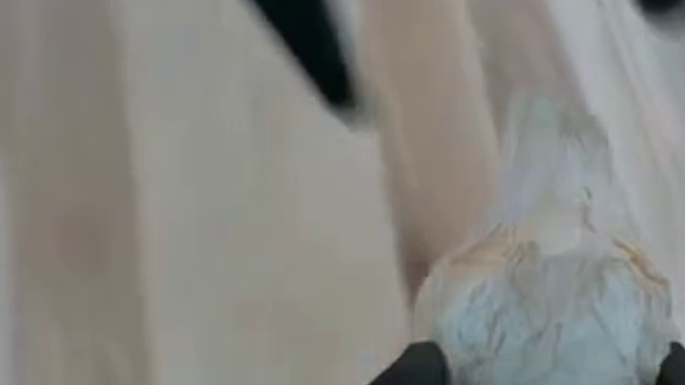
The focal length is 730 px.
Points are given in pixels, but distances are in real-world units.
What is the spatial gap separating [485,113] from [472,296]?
0.177 metres

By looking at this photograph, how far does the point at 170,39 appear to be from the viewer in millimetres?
302

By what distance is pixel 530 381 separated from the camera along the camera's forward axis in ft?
0.290

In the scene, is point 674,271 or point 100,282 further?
point 100,282

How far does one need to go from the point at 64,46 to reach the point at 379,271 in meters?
0.155

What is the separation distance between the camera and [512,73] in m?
0.271

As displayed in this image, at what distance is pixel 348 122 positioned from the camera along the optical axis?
0.904 ft

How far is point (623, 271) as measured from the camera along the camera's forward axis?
94 mm

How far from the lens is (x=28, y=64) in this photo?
30.8 cm

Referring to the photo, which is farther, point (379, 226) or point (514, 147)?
point (379, 226)

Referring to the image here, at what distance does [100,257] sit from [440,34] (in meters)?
0.148

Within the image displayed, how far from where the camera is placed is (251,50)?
0.294m

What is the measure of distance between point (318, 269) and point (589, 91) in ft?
0.389

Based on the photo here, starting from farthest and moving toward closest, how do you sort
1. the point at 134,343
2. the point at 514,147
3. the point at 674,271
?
the point at 134,343 → the point at 674,271 → the point at 514,147

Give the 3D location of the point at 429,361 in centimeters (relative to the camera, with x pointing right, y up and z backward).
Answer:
(1.2, -2.2, -9.5)

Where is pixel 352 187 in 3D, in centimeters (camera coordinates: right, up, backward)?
(0.5, 0.1, -26.6)

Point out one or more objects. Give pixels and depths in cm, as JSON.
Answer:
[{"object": "worktop", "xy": [12, 296], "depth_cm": 27.3}, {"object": "garlic bulb", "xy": [548, 368], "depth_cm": 8.8}]

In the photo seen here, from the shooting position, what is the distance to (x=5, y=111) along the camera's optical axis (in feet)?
0.991
